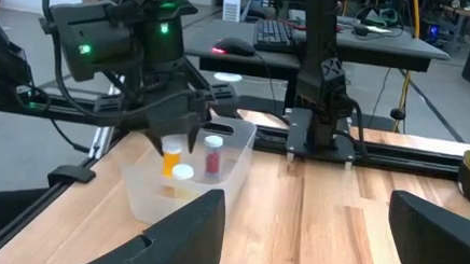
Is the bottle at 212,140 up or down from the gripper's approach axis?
down
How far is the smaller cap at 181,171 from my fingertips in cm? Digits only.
36.6
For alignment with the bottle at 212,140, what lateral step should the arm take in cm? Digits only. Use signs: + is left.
11.3
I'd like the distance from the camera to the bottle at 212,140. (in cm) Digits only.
52.8
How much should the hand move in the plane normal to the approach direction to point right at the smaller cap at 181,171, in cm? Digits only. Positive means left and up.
13.8, -13.6
